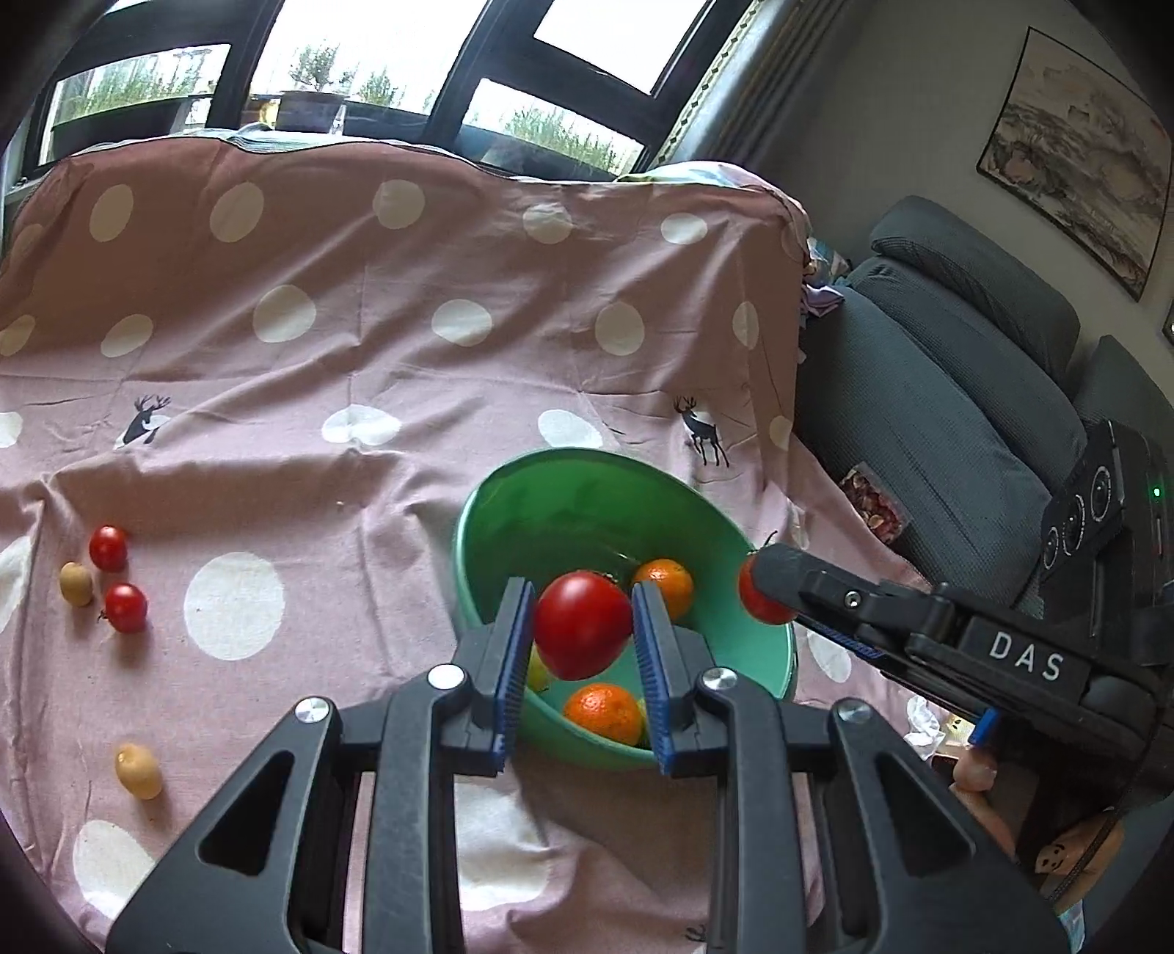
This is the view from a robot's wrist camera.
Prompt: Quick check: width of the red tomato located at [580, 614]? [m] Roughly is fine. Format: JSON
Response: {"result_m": 0.03}

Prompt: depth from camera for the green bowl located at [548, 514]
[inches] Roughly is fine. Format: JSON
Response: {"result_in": 12}

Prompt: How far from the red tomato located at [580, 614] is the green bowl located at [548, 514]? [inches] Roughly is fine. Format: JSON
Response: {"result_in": 8}

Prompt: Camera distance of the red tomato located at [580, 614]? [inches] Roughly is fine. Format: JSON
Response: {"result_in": 5}

